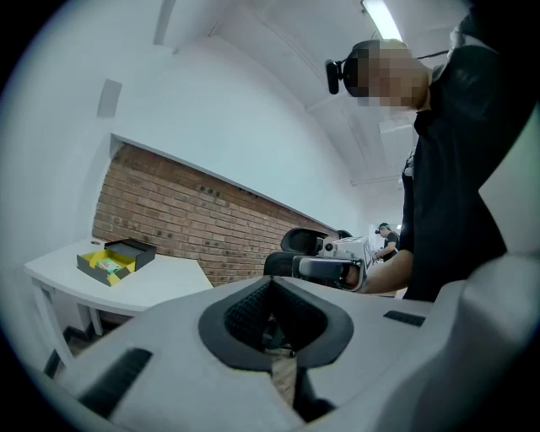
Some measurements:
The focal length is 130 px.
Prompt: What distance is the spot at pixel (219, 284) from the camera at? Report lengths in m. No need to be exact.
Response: approximately 1.01 meters

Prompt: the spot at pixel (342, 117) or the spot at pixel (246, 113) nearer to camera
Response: the spot at pixel (246, 113)

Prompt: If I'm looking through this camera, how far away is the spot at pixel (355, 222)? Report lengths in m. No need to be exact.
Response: approximately 3.03 meters

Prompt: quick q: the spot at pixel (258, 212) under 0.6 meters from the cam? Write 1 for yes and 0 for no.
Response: 0

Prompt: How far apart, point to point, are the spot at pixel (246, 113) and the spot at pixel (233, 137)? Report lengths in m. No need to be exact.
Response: approximately 0.34 meters

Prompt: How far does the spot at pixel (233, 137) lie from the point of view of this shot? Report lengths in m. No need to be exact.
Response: approximately 0.95 meters

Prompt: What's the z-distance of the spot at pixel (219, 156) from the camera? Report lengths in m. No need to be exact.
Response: approximately 0.89 meters

